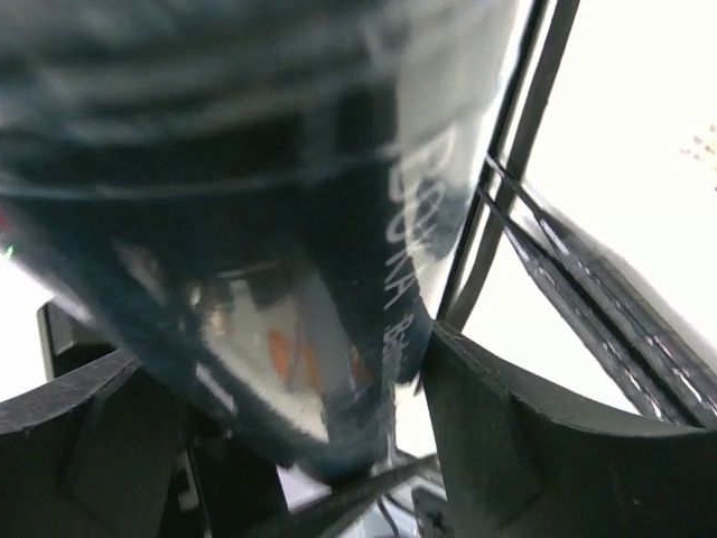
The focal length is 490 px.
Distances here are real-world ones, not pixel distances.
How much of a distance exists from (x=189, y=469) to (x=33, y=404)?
0.12m

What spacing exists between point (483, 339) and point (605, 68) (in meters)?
0.24

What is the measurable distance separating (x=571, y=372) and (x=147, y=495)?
36.2 cm

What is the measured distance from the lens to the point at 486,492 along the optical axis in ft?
0.32

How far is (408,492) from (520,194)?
418 millimetres

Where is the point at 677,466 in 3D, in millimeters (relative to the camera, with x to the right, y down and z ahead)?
(31, 19, 50)

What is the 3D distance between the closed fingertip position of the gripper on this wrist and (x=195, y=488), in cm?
8.9

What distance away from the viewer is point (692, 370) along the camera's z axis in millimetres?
306

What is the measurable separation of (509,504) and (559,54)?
0.34m

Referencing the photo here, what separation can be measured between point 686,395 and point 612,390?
63mm

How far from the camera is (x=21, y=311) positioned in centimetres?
54.1

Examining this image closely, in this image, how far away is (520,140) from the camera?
38.8cm

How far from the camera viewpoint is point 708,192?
11.66 inches

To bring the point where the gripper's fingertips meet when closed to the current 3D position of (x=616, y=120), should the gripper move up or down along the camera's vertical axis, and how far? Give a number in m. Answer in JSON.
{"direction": "up", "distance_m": 0.114}

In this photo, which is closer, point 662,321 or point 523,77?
point 662,321

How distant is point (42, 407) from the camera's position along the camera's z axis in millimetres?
74

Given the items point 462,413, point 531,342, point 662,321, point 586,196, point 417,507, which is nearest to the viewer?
point 462,413

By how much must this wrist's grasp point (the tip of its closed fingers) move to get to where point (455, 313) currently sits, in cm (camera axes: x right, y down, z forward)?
(10.9, 2.5, 33.6)

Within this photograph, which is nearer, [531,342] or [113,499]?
[113,499]

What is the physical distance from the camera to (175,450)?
0.12m

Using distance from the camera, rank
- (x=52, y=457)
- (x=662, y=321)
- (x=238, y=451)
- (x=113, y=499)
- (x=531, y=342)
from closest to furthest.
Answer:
1. (x=52, y=457)
2. (x=113, y=499)
3. (x=238, y=451)
4. (x=662, y=321)
5. (x=531, y=342)

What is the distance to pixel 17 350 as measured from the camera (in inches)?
21.35

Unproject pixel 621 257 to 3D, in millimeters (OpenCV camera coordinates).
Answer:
(177, -8, 344)

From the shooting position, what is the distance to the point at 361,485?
17.9 centimetres

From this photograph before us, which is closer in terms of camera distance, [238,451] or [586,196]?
[238,451]

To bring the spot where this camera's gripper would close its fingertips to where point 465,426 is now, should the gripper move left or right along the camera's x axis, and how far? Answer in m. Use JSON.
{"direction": "right", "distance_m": 0.039}

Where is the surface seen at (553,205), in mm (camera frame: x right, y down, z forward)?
(145, -47, 376)
